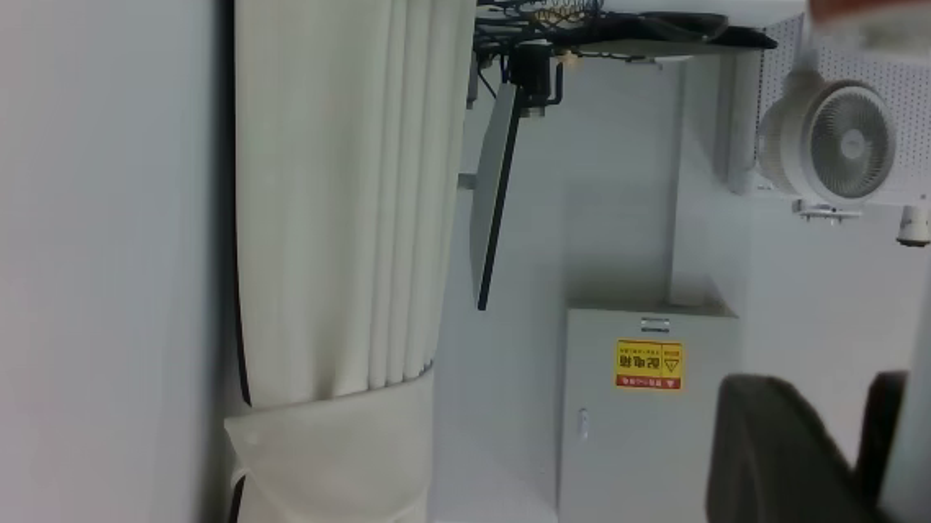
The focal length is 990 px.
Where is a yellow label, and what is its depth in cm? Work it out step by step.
Location: (650, 363)
Opposite edges: (614, 363), (683, 367)
Span in pixels = √((683 - 614)² + (367 - 363)²) = 69 px
Real span ≈ 21.9 cm
Distance from the camera = focal length · real span / span in pixels = 990 · 21.9 / 69 = 314.2 cm
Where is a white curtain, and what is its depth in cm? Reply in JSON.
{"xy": [347, 265], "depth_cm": 73.7}
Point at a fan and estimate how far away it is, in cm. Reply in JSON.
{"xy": [827, 147], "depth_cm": 283.8}
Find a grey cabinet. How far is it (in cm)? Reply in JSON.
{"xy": [645, 420], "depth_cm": 328.0}
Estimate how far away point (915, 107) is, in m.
2.969
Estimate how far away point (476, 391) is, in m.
3.376
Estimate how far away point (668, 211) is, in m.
3.263
